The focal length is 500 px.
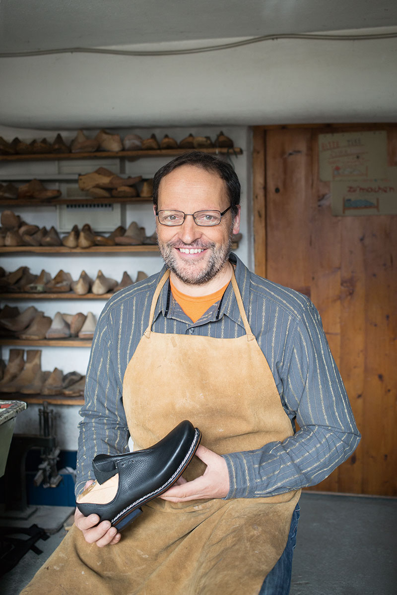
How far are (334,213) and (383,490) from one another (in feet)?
6.06

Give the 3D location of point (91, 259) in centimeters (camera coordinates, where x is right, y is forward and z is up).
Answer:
(-73, 341, 26)

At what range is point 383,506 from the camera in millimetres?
3176

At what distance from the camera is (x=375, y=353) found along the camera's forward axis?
10.6 ft

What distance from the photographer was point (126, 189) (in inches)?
119

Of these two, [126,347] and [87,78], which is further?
[87,78]

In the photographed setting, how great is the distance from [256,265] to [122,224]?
3.03 feet

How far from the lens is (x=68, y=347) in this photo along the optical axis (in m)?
3.45

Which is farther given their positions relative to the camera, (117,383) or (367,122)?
(367,122)

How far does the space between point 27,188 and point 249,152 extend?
1.43 m

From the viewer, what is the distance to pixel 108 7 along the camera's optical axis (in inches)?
100

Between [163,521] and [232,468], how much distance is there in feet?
0.87

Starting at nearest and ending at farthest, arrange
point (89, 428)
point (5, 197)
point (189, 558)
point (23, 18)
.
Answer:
point (189, 558)
point (89, 428)
point (23, 18)
point (5, 197)

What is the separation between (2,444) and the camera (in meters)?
2.11

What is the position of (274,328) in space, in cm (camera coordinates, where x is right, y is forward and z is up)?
(23, 153, -10)

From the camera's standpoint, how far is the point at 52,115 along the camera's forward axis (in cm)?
304

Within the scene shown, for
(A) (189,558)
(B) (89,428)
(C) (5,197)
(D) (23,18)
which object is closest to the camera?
(A) (189,558)

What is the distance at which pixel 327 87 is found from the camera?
2.76 metres

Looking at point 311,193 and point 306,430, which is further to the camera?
point 311,193

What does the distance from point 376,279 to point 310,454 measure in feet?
6.75

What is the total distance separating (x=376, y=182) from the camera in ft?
10.3

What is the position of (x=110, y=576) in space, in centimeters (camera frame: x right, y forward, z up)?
(-23, 130, -73)

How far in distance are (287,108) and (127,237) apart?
3.92 feet
